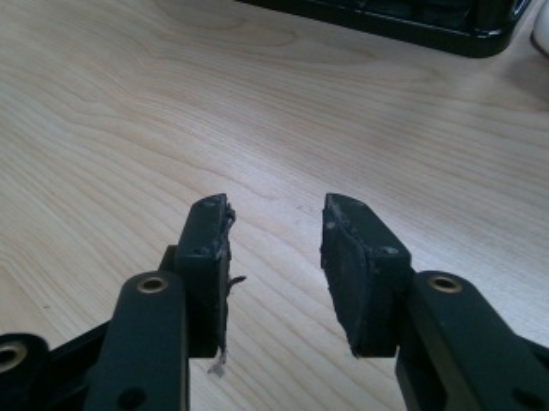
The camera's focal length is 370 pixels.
Question: Looking at this photo, what's the depth of the spot at (35, 389)?
Answer: Somewhere near 5.0 centimetres.

Question: The spot at (258, 178) is how far from the spot at (35, 131)?
Answer: Estimated: 18.3 centimetres.

Question: Depth reading at the spot at (30, 189)?
Answer: It's about 23.6 centimetres away.

Question: Is it the case that the spot at (151, 124) is closer to the camera than the spot at (227, 180)? Yes or no?
Answer: no

Question: Compute the depth of the spot at (35, 131) in camera coordinates.
Answer: 25.8 centimetres or so.

Question: What distance is the spot at (458, 237) from the camera at?
Answer: 15.7 centimetres from the camera.

